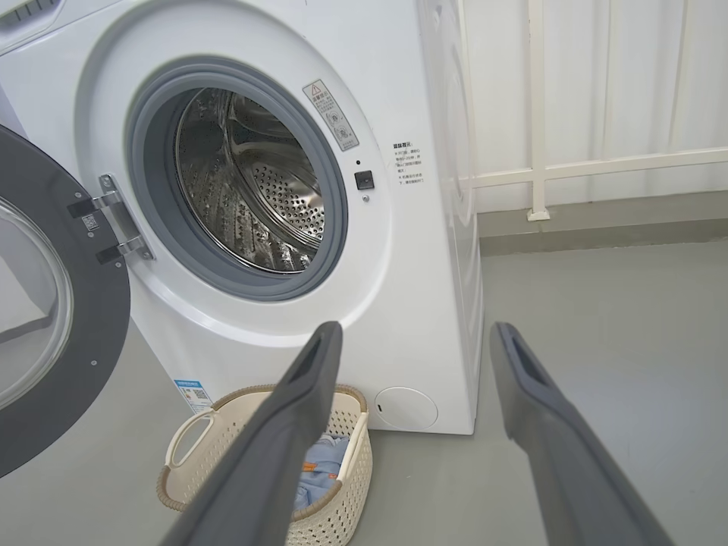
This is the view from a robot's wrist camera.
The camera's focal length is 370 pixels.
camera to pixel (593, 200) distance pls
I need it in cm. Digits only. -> 120.2
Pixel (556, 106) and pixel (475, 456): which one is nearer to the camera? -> pixel (475, 456)
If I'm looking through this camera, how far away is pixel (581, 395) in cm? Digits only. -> 63.0
